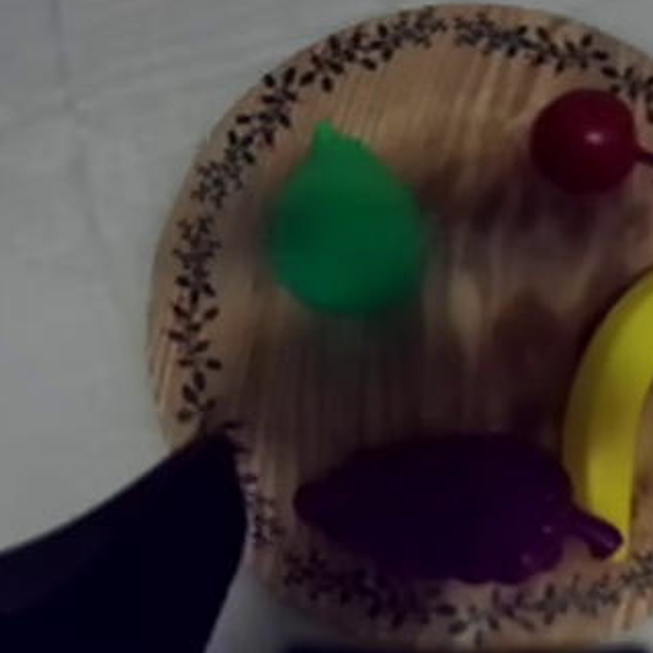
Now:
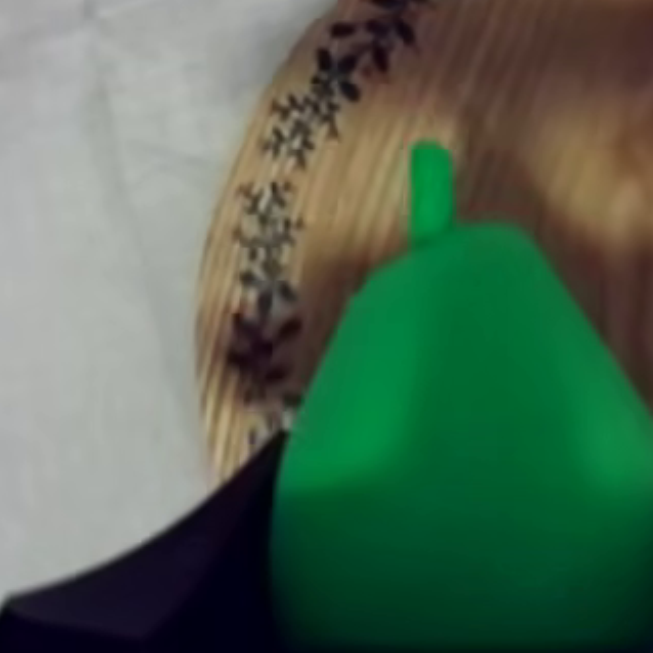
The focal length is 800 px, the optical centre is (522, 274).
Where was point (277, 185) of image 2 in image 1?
[203, 219]
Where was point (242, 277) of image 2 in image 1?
[178, 281]
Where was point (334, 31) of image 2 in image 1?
[238, 120]
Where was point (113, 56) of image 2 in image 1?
[87, 137]
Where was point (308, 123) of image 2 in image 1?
[222, 179]
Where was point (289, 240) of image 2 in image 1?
[211, 255]
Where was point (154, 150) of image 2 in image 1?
[116, 200]
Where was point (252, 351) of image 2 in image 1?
[185, 331]
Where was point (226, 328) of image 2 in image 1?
[166, 316]
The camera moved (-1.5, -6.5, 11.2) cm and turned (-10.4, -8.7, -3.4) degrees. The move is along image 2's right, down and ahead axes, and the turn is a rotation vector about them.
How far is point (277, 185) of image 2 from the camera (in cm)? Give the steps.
In image 1: (203, 219)
Lens distortion: too large to triangulate
Estimated depth ~ 22.2 cm
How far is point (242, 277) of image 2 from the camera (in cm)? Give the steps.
In image 1: (178, 281)
Lens distortion: too large to triangulate
Estimated depth ~ 22.3 cm
